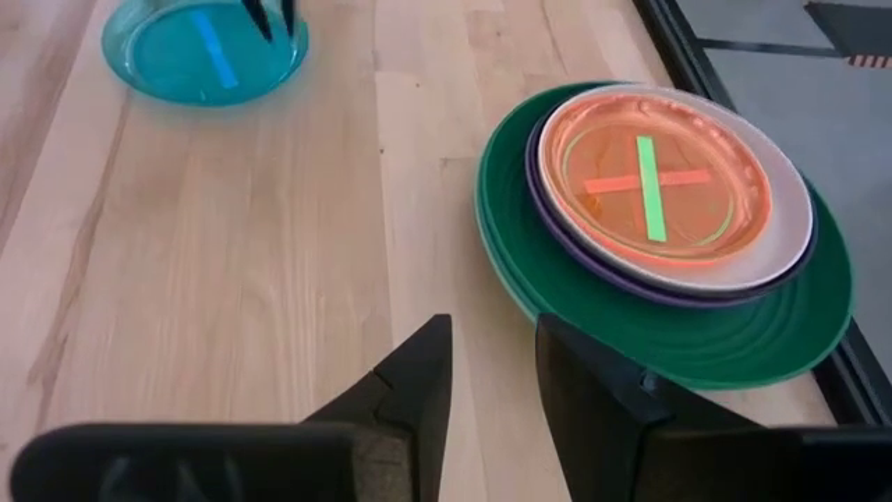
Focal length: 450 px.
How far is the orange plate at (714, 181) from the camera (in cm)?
31.1
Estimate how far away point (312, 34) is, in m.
0.42
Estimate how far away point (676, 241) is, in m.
0.29
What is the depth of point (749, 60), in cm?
210.5
